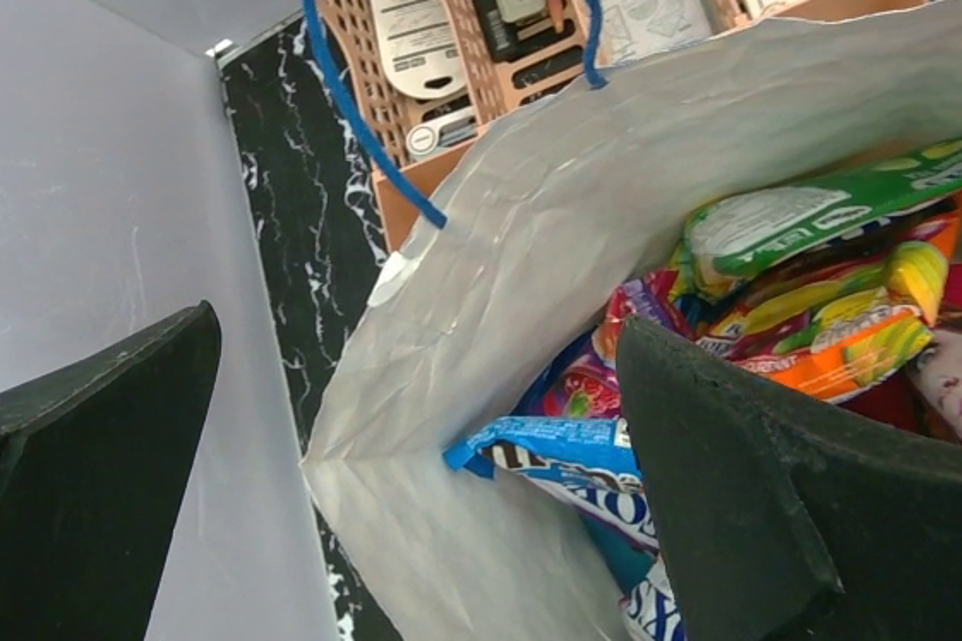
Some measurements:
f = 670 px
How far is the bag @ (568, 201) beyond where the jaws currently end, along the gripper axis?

Something like 4.7 inches.

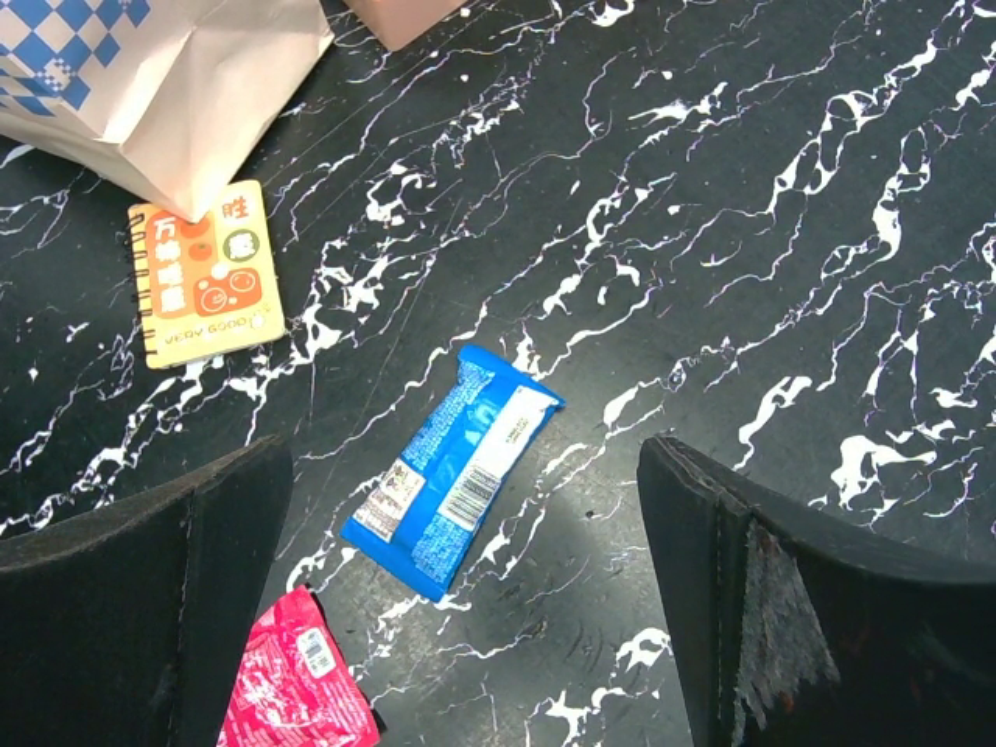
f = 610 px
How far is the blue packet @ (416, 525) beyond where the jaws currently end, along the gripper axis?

Something like 2.4 inches.

